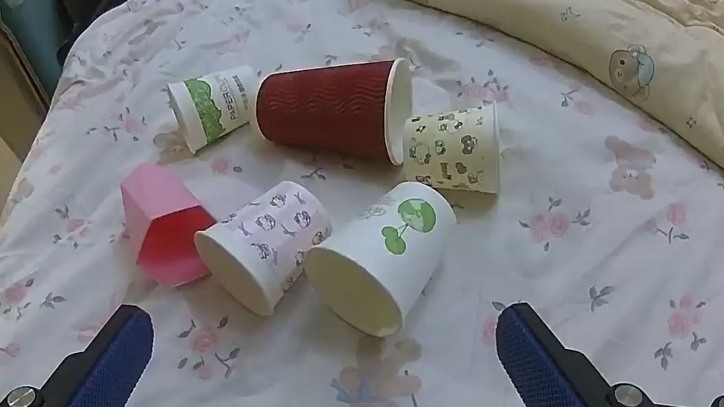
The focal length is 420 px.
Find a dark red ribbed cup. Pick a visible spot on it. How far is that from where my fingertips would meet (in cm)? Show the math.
Where the fingertips would meet: pixel (327, 304), depth ~ 12.9 cm
Dark red ribbed cup: pixel (346, 108), depth ~ 31.0 cm
Forward = object depth - fingertip depth = 31.0 - 12.9 = 18.1 cm
Right of the fingertips ~ 1.6 cm
Down from the fingertips ~ -9.6 cm
Total distance = sqrt(forward**2 + right**2 + down**2) = sqrt(18.1**2 + 1.6**2 + (-9.6)**2) = 20.6 cm
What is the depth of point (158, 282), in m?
0.301
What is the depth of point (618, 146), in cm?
29.4
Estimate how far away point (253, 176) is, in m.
0.358
